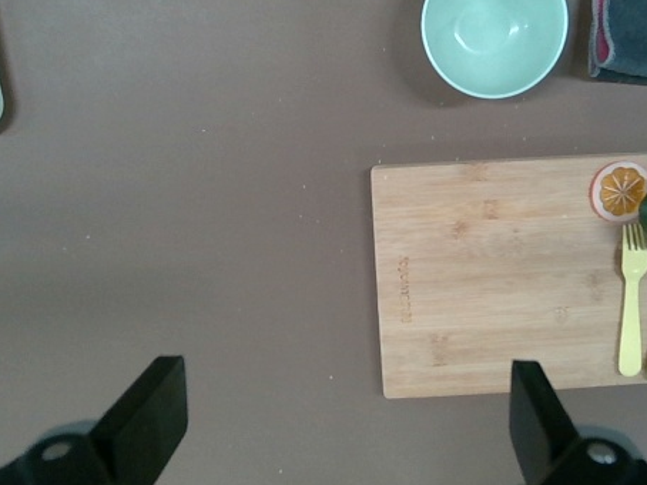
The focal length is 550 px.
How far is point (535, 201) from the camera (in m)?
0.517
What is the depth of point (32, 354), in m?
0.556
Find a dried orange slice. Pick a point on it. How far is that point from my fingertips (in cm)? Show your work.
Where the fingertips would meet: pixel (353, 372), depth ~ 16.4 cm
Dried orange slice: pixel (622, 183), depth ~ 50.9 cm
Ahead = object depth - fingertip depth = 50.9 - 16.4 = 34.5 cm
Right of the fingertips ~ 22.6 cm
Down from the fingertips ~ -4.9 cm
Straight-line distance = sqrt(ahead**2 + right**2 + down**2) = sqrt(34.5**2 + 22.6**2 + (-4.9)**2) = 41.5 cm
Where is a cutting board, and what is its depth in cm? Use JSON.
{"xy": [498, 261], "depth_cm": 52.9}
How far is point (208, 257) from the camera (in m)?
0.539
